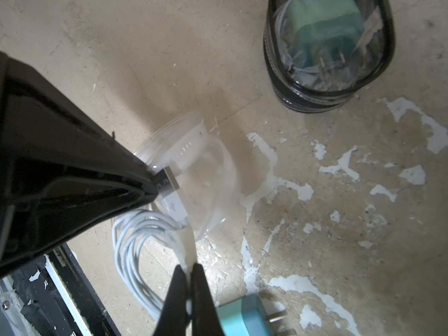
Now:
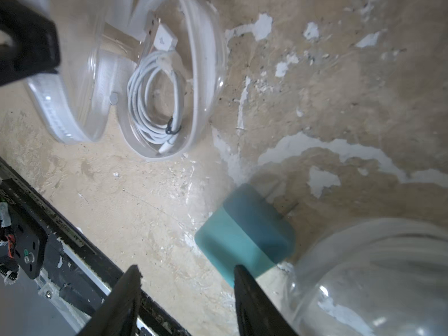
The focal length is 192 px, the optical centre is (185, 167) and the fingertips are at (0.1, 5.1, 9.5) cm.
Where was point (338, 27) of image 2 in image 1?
[352, 225]
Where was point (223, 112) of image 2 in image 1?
[257, 232]
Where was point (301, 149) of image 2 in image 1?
[303, 289]
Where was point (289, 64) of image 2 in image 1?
[314, 228]
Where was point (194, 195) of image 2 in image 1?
[208, 281]
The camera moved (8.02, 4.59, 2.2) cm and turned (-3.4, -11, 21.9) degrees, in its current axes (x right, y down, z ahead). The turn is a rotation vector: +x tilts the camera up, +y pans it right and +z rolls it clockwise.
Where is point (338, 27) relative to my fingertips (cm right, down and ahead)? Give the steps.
Same point in image 1: (352, 225)
Lens distortion: small, but non-square pixels can throw off triangulation
Depth ~ 10.0 cm
Right of the camera ~ 8.0 cm
Down from the camera ~ -6.8 cm
From the fingertips = (right, down, depth) - fingertips = (8.0, -6.8, 10.0) - (0.1, 5.1, 9.5) = (7.9, -11.9, 0.5) cm
Would the fingertips close on that exact spot? no
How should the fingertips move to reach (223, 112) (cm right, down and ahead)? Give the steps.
Same point in image 1: (257, 232)
Lens distortion: small
Corrected for the turn = (257, 232) rotated by (3.4, 11, -21.9) degrees = (320, 184)
Disparity in x = 320 - 223 = 97 px
Pixels from centre = 320 - 185 = 135 px
Depth = (focal length * move right - pixels from centre * move ahead) / disparity = (192 * 8.02 - 135 * 2.2) / 97 = (1539.84 - 297) / 97 = 1242.84 / 97 = 12.8 cm
Right of the camera ~ 2.5 cm
Down from the camera ~ -3.4 cm
From the fingertips = (right, down, depth) - fingertips = (2.5, -3.4, 12.8) - (0.1, 5.1, 9.5) = (2.4, -8.5, 3.3) cm
Would the fingertips close on that exact spot? no
